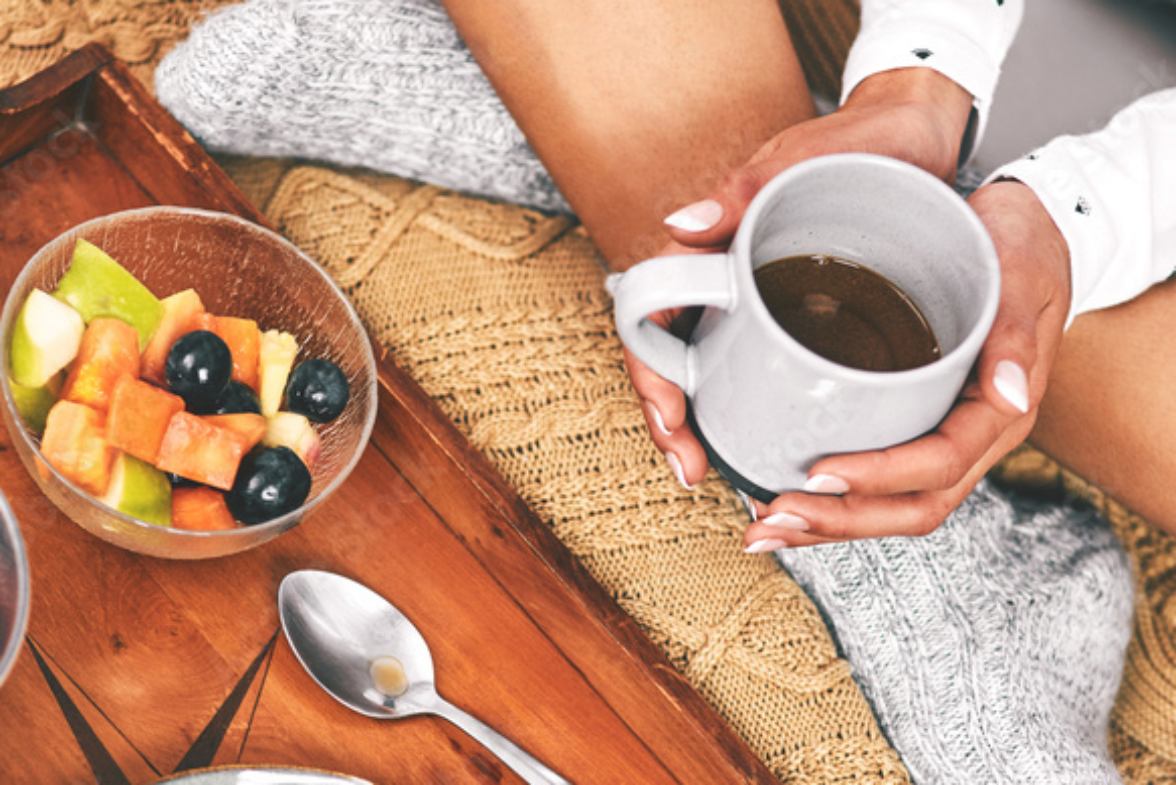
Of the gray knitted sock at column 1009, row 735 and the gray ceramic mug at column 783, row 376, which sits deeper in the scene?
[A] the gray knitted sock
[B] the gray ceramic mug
A
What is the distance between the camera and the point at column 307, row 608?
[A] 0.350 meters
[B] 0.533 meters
B
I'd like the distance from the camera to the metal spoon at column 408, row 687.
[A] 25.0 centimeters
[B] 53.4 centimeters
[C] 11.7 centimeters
B
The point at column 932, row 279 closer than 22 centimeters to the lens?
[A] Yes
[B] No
B
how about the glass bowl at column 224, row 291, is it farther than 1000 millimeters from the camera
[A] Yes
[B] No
B
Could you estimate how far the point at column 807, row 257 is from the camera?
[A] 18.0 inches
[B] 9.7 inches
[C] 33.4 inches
A
